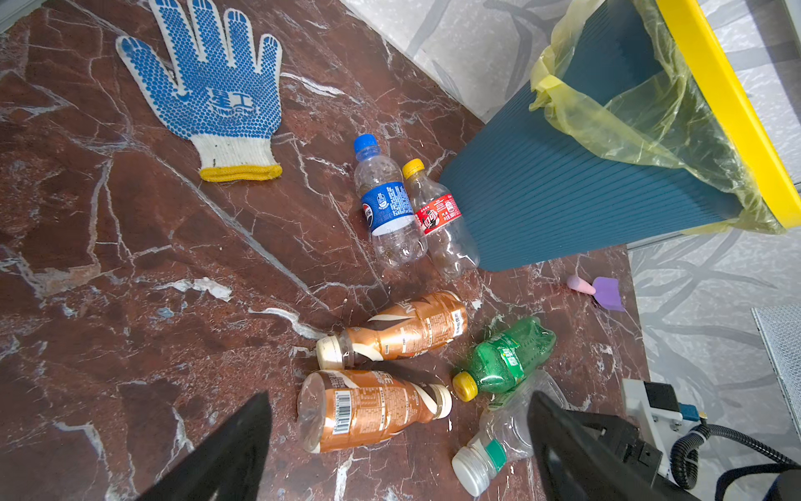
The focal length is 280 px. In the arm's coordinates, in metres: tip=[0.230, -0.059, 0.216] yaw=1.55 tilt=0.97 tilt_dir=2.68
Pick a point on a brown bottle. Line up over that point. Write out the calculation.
Brown bottle: pixel (415, 326)
Spot straight below the gripper: (276, 386)
Offset right in the image ~ 0.119 m
Offset up in the image ~ 0.051 m
Image right, in the arm's axes = (cos(yaw), sin(yaw)) = (cos(1.55), sin(1.55)) = (0.021, 1.000)
Image up, in the arm's axes = (-sin(yaw), cos(yaw)) = (-1.000, 0.021)
Move = offset right * image right + offset up * image up = 0.119 * (0.021, 1.000) + 0.051 * (-1.000, 0.021) = (-0.049, 0.120) m
New position = tip + move = (0.230, -0.059) + (-0.049, 0.120) = (0.181, 0.061) m
Length of the move = sqrt((-0.049)**2 + 0.120**2) = 0.130 m
Lined up already (within 0.02 m)? 0.130 >= 0.02, so no
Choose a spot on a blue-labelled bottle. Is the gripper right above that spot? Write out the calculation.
Blue-labelled bottle: pixel (396, 232)
Spot straight below the gripper: (276, 386)
Offset right in the image ~ 0.096 m
Offset up in the image ~ 0.147 m
Image right, in the arm's axes = (cos(yaw), sin(yaw)) = (cos(1.55), sin(1.55)) = (0.021, 1.000)
Image up, in the arm's axes = (-sin(yaw), cos(yaw)) = (-1.000, 0.021)
Move = offset right * image right + offset up * image up = 0.096 * (0.021, 1.000) + 0.147 * (-1.000, 0.021) = (-0.145, 0.099) m
New position = tip + move = (0.230, -0.059) + (-0.145, 0.099) = (0.085, 0.040) m
Length of the move = sqrt((-0.145)**2 + 0.099**2) = 0.176 m
Lined up (within 0.02 m)? 0.176 >= 0.02, so no
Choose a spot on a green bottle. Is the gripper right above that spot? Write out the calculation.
Green bottle: pixel (507, 357)
Spot straight below the gripper: (276, 386)
Offset right in the image ~ 0.262 m
Offset up in the image ~ 0.024 m
Image right, in the arm's axes = (cos(yaw), sin(yaw)) = (cos(1.55), sin(1.55)) = (0.021, 1.000)
Image up, in the arm's axes = (-sin(yaw), cos(yaw)) = (-1.000, 0.021)
Move = offset right * image right + offset up * image up = 0.262 * (0.021, 1.000) + 0.024 * (-1.000, 0.021) = (-0.018, 0.263) m
New position = tip + move = (0.230, -0.059) + (-0.018, 0.263) = (0.212, 0.204) m
Length of the move = sqrt((-0.018)**2 + 0.263**2) = 0.264 m
Lined up (within 0.02 m)? 0.264 >= 0.02, so no
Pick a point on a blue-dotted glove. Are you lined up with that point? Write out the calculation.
Blue-dotted glove: pixel (218, 105)
Spot straight below the gripper: (276, 386)
Offset right in the image ~ -0.097 m
Offset up in the image ~ 0.260 m
Image right, in the arm's axes = (cos(yaw), sin(yaw)) = (cos(1.55), sin(1.55)) = (0.021, 1.000)
Image up, in the arm's axes = (-sin(yaw), cos(yaw)) = (-1.000, 0.021)
Move = offset right * image right + offset up * image up = -0.097 * (0.021, 1.000) + 0.260 * (-1.000, 0.021) = (-0.262, -0.092) m
New position = tip + move = (0.230, -0.059) + (-0.262, -0.092) = (-0.032, -0.151) m
Length of the move = sqrt((-0.262)**2 + (-0.092)**2) = 0.278 m
Lined up (within 0.02 m)? 0.278 >= 0.02, so no
